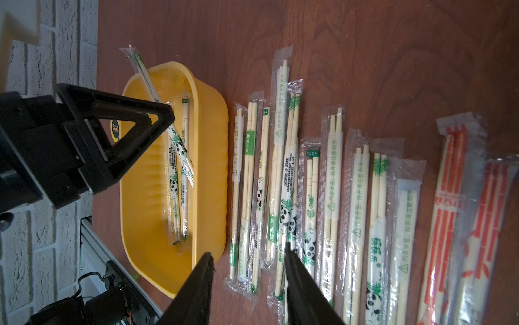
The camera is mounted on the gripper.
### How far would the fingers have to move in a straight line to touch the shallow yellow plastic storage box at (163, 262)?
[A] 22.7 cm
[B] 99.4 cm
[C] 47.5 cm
[A]

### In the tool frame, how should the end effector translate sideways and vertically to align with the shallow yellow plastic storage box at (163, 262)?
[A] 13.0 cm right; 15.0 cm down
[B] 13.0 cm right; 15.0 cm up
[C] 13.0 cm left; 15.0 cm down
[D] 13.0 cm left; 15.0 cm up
[C]

